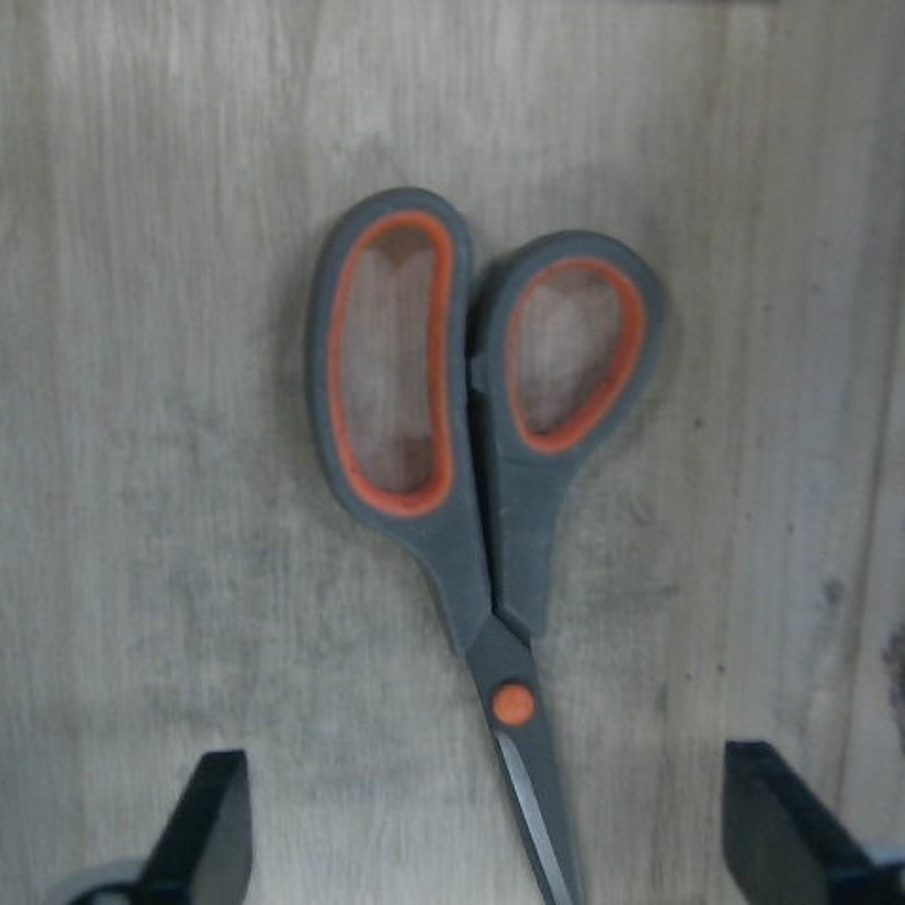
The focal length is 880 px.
(1) How far off is the handle located at 432,517 from the hand's fingertips in centimeters? Number only.
Solution: 5.5
